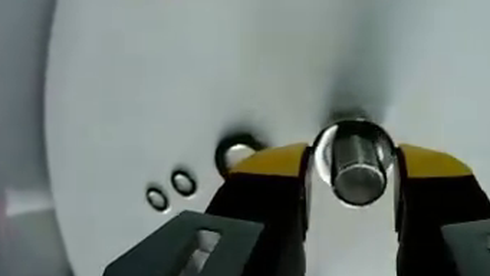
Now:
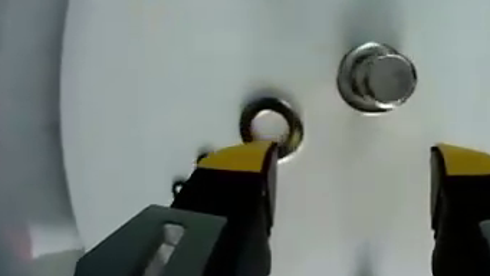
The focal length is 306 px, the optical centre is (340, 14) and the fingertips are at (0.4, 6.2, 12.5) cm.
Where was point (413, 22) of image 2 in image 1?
[403, 58]
